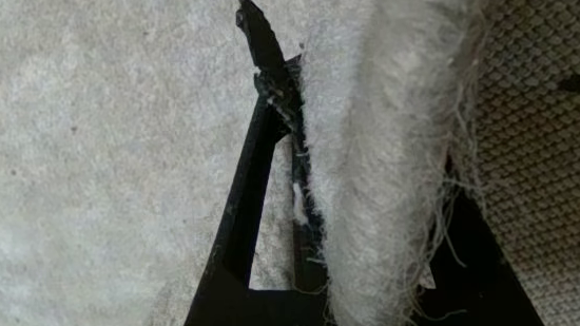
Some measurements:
**Question:** How far away does pixel (171, 267) sit from the point where this was shot?
**Answer:** About 467 mm

**Question:** what is distance between pixel (225, 128) and pixel (20, 289)
**Answer:** About 331 mm

**Question:** Which one's further back, pixel (20, 289) or pixel (79, 23)?
**Answer:** Pixel (20, 289)

**Question:** Which has more distance from the camera: pixel (225, 128) or pixel (90, 176)?
**Answer:** Pixel (90, 176)

**Question:** Report the depth value at pixel (167, 147).
**Answer:** About 405 mm

